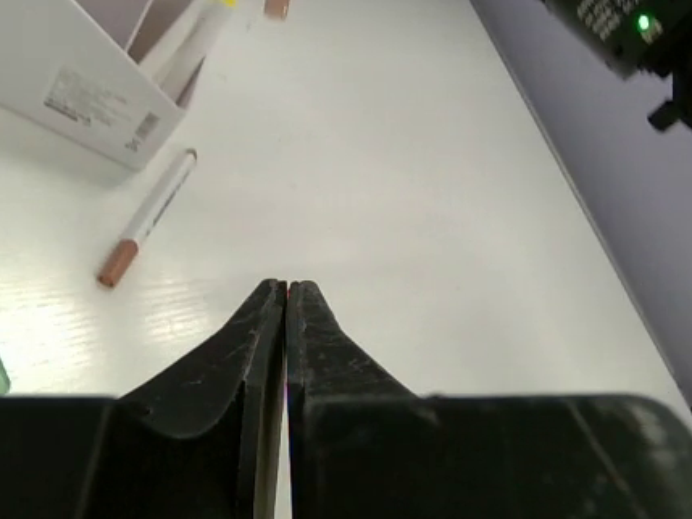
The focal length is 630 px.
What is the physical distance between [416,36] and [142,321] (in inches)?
19.69

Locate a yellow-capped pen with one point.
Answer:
[200,28]

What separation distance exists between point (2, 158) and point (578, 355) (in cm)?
53.2

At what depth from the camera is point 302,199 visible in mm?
496

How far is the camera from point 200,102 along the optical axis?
47.3 cm

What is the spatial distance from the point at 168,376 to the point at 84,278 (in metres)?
0.30

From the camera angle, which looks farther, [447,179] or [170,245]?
[447,179]

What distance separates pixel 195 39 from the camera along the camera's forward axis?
40.0cm

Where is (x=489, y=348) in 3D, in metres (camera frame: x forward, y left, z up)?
(0.556, -0.123, -0.076)

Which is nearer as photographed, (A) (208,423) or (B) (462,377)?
(A) (208,423)

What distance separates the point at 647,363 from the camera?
27.75 inches

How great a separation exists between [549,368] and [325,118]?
0.31 meters

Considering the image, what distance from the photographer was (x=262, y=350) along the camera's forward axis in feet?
0.34

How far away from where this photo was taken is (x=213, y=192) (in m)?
0.45

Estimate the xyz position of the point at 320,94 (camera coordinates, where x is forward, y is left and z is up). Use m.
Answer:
(0.564, 0.024, 0.150)

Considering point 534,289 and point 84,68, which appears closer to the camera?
point 84,68

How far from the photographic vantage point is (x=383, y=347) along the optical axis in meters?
0.48

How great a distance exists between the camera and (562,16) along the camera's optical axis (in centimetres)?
26.2
